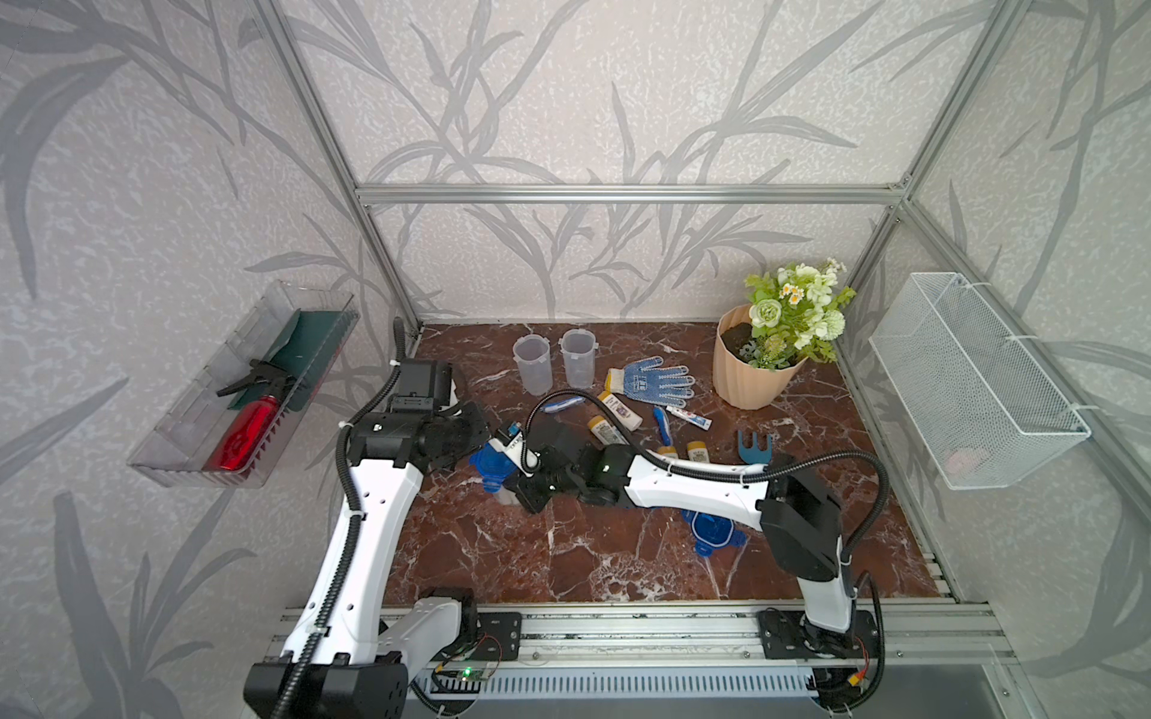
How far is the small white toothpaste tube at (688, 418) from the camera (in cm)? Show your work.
Real span: about 11.4 cm
Edges: (665, 409), (712, 426)
Apparent span = sqrt((712 - 665)^2 + (426 - 409)^2) = 50 px
Focal length: about 440 px
Depth = focal length * real span / apparent span = 440 * 11.4 / 50 = 100.3 cm
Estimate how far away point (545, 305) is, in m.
1.234
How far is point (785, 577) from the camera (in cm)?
81.6
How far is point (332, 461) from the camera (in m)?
0.915
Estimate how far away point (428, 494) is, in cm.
92.1
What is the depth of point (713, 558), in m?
0.837
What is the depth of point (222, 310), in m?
0.655
